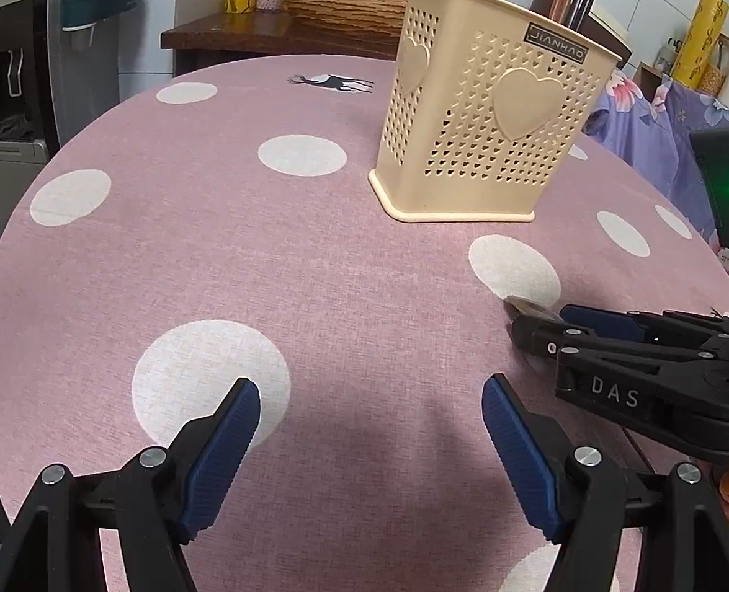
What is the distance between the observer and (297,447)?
14.1 cm

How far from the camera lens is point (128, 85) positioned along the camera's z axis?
27.13 inches

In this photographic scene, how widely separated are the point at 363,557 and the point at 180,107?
39.1 centimetres

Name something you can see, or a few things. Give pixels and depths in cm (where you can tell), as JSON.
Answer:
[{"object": "holder", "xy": [489, 126], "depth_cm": 20.4}, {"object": "water dispenser", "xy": [8, 70]}, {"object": "round table", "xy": [247, 250], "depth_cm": 20.5}]

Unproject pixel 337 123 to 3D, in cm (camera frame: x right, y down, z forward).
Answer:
(-2.6, -16.3, 33.4)

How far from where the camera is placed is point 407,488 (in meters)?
0.14

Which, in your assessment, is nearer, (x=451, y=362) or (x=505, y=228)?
(x=451, y=362)

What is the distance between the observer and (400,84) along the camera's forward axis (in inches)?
8.30

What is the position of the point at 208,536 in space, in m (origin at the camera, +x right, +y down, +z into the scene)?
(-0.057, 0.088, 0.109)

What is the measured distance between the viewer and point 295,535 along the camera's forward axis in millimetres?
117

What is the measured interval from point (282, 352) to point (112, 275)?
0.348ft

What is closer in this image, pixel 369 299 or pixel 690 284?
pixel 369 299

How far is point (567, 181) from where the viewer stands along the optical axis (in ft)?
1.20

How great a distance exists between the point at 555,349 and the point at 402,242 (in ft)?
0.38

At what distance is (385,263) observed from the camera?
0.22m

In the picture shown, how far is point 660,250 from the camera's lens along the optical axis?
32.1 centimetres

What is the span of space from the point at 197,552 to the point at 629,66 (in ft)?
4.82

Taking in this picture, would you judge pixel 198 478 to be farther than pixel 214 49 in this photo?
No
